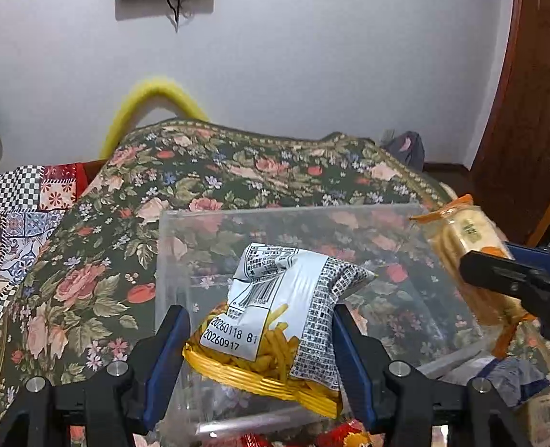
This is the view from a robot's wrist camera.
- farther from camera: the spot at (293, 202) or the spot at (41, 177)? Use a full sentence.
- Ranking the spot at (293, 202) and the spot at (41, 177) by depth, the farther comes out as the spot at (41, 177).
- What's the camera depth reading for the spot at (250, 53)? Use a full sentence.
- The z-distance from the camera to the spot at (250, 53) is 116.5 cm.
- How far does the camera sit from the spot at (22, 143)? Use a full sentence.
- Looking through the camera, the spot at (22, 143) is about 102.3 cm away.
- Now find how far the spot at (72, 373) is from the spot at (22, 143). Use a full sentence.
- The spot at (22, 143) and the spot at (72, 373) are 148.1 cm apart.
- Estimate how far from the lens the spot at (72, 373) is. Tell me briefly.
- The scene depth at the spot at (72, 373) is 16.7 cm.
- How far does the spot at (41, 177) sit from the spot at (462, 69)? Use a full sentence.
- Taking depth into account, the spot at (462, 69) and the spot at (41, 177) are 221.9 cm apart.
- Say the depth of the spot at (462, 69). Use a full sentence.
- Relative to the camera, the spot at (462, 69) sits at a depth of 144.4 cm.
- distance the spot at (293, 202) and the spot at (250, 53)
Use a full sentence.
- The spot at (250, 53) lies at a distance from the spot at (293, 202) of about 106.6 cm.
